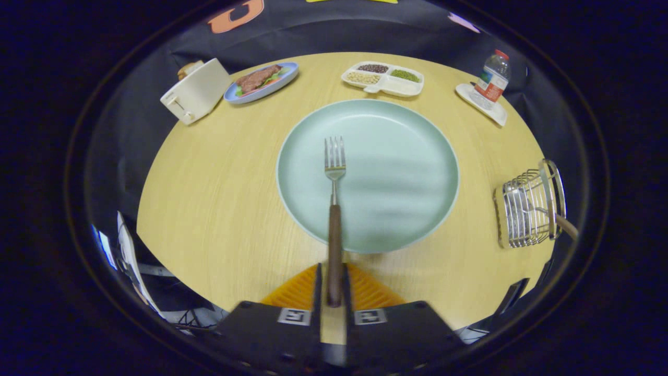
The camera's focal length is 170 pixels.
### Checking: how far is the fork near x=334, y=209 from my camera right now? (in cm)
15.6 cm

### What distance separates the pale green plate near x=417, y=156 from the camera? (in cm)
18.8 cm

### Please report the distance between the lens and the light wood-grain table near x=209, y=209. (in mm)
192 mm

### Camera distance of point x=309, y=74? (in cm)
31.2 cm

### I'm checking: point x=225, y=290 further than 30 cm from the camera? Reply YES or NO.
NO

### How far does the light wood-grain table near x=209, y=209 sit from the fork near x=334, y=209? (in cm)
19.1 cm

